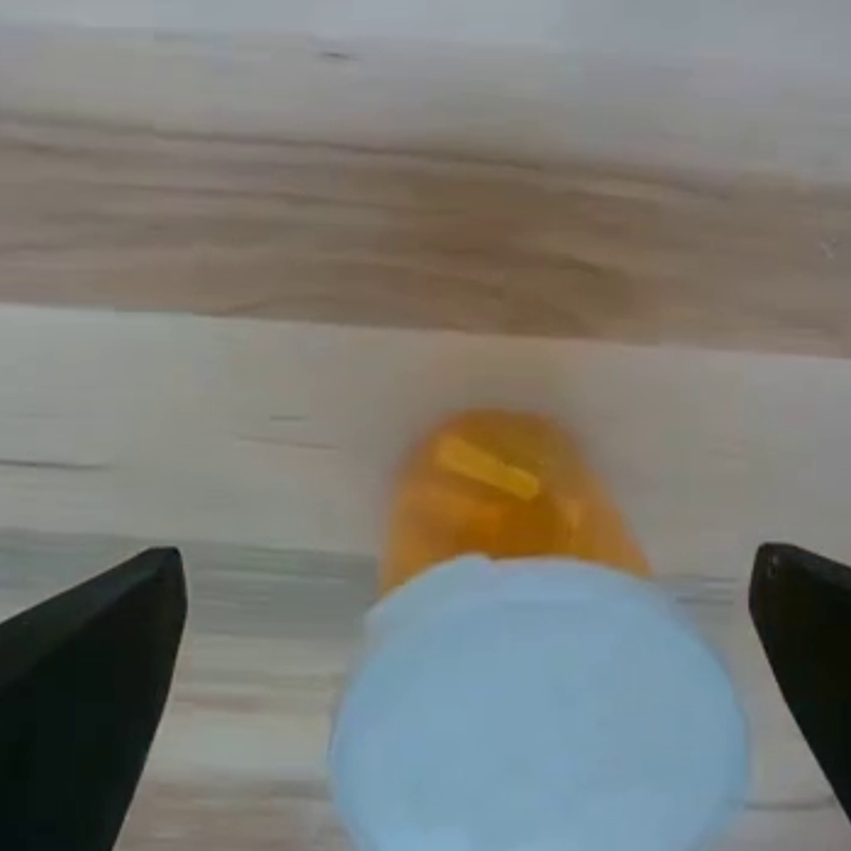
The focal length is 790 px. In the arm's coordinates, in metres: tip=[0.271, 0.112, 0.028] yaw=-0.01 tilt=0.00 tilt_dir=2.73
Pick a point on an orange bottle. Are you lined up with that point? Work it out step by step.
Orange bottle: at (523, 659)
Going straight down, the gripper lands at: (468, 583)
Offset right in the image ≈ 0.004 m
Offset up in the image ≈ 0.005 m (as if seen from straight overhead; perspective puts the point's pixel below the landing spot)
Image right, in the arm's axes = (cos(yaw), sin(yaw)) = (cos(-0.01), sin(-0.01)) = (1.000, -0.010)
Image up, in the arm's axes = (-sin(yaw), cos(yaw)) = (0.010, 1.000)
Move = offset right × image right + offset up × image up = 0.004 × (1.000, -0.010) + 0.005 × (0.010, 1.000) = (0.004, 0.005) m
Goal = tip + move = (0.271, 0.112) + (0.004, 0.005) = (0.275, 0.117) m
Length of the move = √(0.004² + 0.005²) = 0.006 m
Lined up (within 0.02 m)? 0.006 < 0.02, so yes
